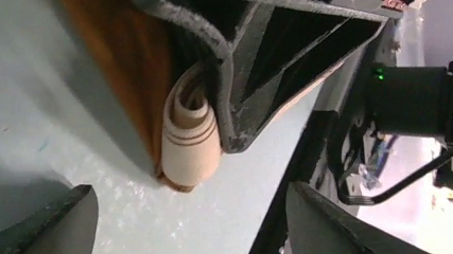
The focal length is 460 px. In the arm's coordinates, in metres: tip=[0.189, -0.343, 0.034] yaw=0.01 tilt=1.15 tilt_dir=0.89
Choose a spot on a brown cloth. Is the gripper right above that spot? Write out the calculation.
Brown cloth: pixel (124, 35)
Spot straight below the gripper: (117, 185)
Offset right in the picture ≈ -0.002 m
Offset up in the picture ≈ 0.053 m
Picture right, in the arm's axes = (cos(yaw), sin(yaw)) = (cos(0.01), sin(0.01)) = (1.000, 0.010)
Picture up, in the arm's axes = (-sin(yaw), cos(yaw)) = (-0.010, 1.000)
Move = offset right × picture right + offset up × picture up = -0.002 × (1.000, 0.010) + 0.053 × (-0.010, 1.000) = (-0.003, 0.053) m
New position = tip + move = (0.189, -0.343) + (-0.003, 0.053) = (0.186, -0.290) m
Length of the move = √((-0.003)² + 0.053²) = 0.053 m
Lined up (within 0.02 m)? 0.053 ≥ 0.02, so no
